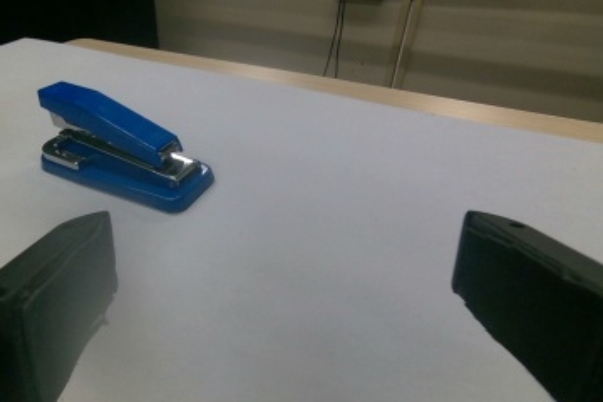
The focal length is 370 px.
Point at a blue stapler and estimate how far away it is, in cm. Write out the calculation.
Location: (111, 151)
Opposite edges: (106, 191), (134, 113)
Apparent span = √((134 − 106)² + (191 − 113)²) = 83 px
Physical span ≈ 5.6 cm
Depth = focal length × physical span / apparent span = 370 × 5.6 / 83 = 25.0 cm
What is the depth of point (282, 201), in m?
0.245
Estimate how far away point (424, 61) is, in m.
1.302
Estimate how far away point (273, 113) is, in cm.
34.9
